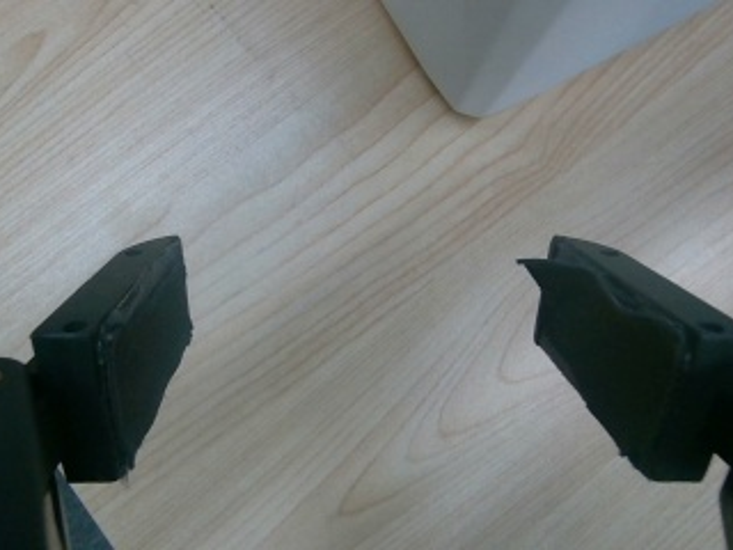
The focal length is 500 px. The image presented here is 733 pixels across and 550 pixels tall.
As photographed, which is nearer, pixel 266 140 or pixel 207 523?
pixel 207 523

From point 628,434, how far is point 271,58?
17.8cm

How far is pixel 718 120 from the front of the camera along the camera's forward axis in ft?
0.685

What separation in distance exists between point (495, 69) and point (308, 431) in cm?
13.7

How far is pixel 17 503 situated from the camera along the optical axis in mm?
48

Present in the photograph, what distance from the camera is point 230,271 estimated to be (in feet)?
0.599

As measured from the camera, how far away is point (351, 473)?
6.92 inches

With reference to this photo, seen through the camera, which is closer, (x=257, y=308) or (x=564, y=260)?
(x=564, y=260)

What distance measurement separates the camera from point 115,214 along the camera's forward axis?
7.17 inches

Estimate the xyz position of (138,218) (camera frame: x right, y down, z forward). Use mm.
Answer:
(-87, -21, 182)

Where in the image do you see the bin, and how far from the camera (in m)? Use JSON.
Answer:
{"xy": [532, 46], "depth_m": 0.146}

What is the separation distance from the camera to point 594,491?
0.599 ft

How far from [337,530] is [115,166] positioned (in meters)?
0.158

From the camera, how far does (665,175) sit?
0.203m

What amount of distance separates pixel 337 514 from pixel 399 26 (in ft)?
0.597

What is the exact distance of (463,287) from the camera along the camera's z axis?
18.9 cm

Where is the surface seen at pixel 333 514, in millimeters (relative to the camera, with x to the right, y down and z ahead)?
(-12, 84, 173)

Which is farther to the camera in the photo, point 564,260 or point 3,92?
point 3,92
